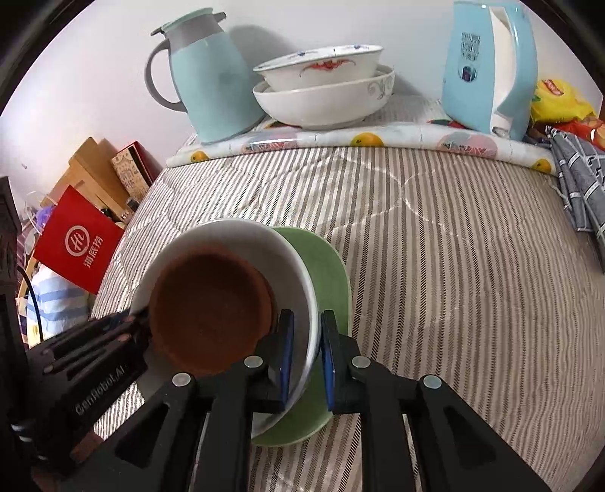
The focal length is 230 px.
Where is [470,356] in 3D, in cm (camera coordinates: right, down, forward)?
(11.5, 7.0, 12.4)

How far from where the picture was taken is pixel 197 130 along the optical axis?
32.3cm

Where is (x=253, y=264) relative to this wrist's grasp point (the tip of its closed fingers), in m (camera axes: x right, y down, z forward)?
(-0.033, -0.033, 0.007)

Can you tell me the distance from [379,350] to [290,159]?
0.762 feet

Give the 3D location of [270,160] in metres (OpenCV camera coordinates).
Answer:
(-0.047, -0.125, 0.275)

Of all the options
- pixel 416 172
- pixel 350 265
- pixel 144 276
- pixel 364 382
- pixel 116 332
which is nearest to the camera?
pixel 364 382

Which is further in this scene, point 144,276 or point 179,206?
point 179,206

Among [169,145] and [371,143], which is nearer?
[371,143]

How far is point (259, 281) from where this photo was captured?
0.118 m

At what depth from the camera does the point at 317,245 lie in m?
0.147

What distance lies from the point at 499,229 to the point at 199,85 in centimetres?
41.8

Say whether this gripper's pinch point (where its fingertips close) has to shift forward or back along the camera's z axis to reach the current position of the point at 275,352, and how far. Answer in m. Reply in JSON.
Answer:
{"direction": "back", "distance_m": 0.045}

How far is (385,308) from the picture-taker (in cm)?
15.8

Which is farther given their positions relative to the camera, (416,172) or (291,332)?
(416,172)

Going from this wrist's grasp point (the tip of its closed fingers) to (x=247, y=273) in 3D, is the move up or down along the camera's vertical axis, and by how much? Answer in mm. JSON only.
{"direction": "up", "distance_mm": 28}

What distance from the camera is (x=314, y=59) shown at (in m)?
0.175

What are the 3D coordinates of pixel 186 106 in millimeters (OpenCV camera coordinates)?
(-194, -242, 275)

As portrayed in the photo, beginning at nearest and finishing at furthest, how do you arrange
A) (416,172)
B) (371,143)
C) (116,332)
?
(116,332) < (416,172) < (371,143)

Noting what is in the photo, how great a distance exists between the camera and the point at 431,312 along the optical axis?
14.8 centimetres

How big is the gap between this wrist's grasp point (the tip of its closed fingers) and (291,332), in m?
0.032

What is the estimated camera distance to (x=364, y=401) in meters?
0.061

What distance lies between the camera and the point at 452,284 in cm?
15.3

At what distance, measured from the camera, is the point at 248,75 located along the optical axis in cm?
28.1

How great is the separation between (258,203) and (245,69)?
0.246 meters

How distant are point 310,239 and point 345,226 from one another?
62 mm

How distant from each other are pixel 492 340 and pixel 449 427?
12.6 centimetres

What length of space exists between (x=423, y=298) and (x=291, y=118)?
0.241m
